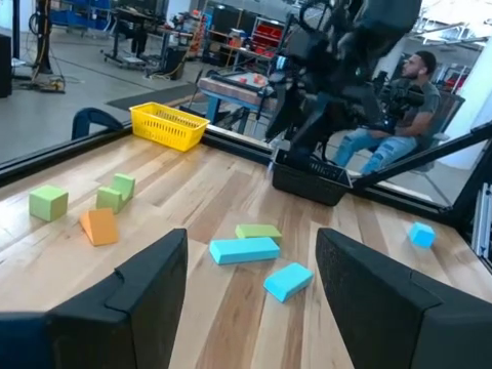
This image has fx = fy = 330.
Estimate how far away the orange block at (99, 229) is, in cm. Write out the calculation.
Actual size ≈ 4.1 cm
Opposite edges: (95, 210), (102, 244)
Size in pixels = √((102 − 95)² + (244 − 210)²) = 35 px
Distance from the camera = focal length × actual size ÷ size in pixels = 330 × 4.1 ÷ 35 = 38.7 cm
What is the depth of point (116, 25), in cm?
428.8
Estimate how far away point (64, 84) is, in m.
3.789
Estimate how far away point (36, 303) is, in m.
0.283
